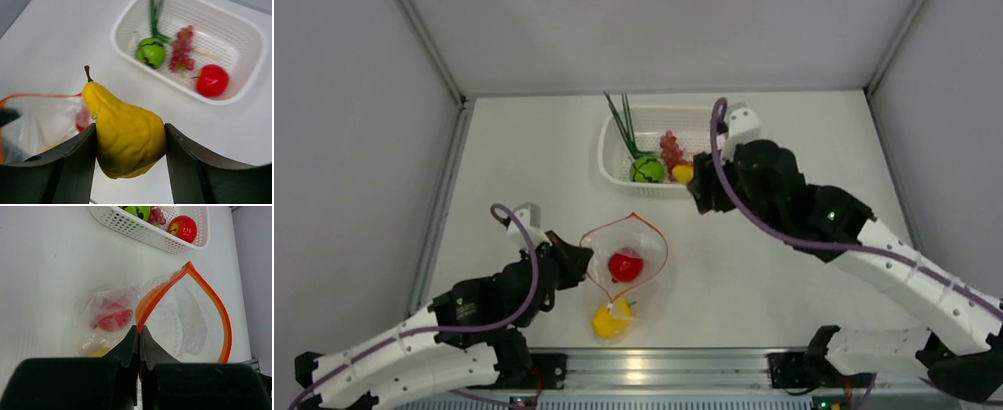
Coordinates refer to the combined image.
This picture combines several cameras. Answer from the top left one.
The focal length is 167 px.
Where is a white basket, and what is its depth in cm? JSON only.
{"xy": [127, 25], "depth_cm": 47.2}
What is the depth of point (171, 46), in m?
0.494
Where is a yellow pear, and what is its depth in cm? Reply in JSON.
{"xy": [123, 134], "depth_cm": 11.2}
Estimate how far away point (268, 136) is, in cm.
41.4
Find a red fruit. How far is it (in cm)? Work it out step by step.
Location: (212, 80)
Opposite edges: (199, 75), (226, 88)
Apparent span = √((226 − 199)² + (88 − 75)²) = 30 px
True span ≈ 6.9 cm
Distance = focal length × true span / apparent span = 167 × 6.9 / 30 = 38.4 cm
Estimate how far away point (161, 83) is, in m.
0.471
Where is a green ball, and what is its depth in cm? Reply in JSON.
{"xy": [151, 52], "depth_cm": 40.8}
